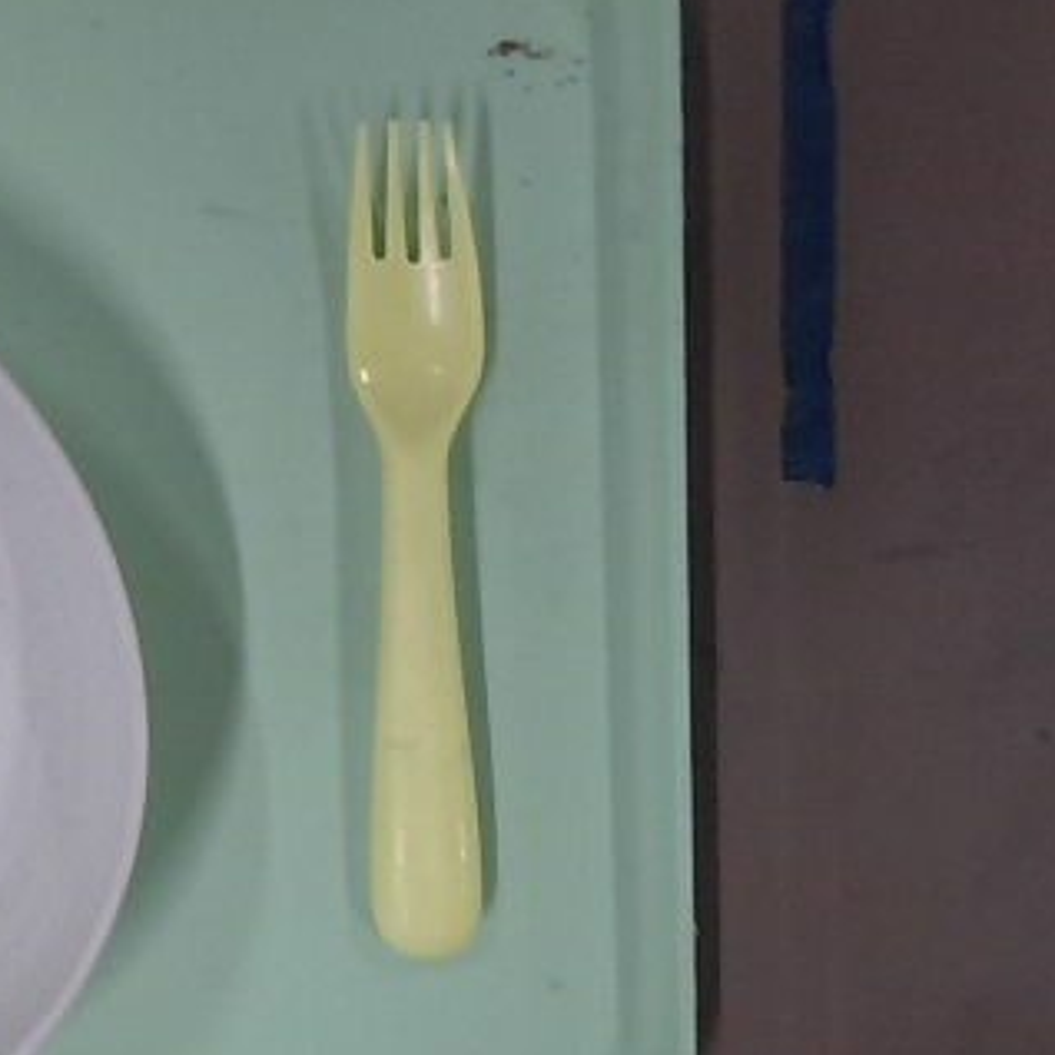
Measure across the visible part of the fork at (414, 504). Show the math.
Actual size ≈ 16.1 cm
Edges: (414, 124), (414, 953)
Apparent size = 953 − 124 = 829 px
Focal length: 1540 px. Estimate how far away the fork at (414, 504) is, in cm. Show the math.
Depth = focal length × actual size ÷ apparent size = 1540 × 16.1 ÷ 829 = 29.9 cm
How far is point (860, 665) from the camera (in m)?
0.310
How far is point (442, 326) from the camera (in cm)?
28.7
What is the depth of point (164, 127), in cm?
28.4
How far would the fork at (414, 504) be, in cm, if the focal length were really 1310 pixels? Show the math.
Depth = focal length × actual size ÷ apparent size = 1310 × 16.1 ÷ 829 = 25.4 cm
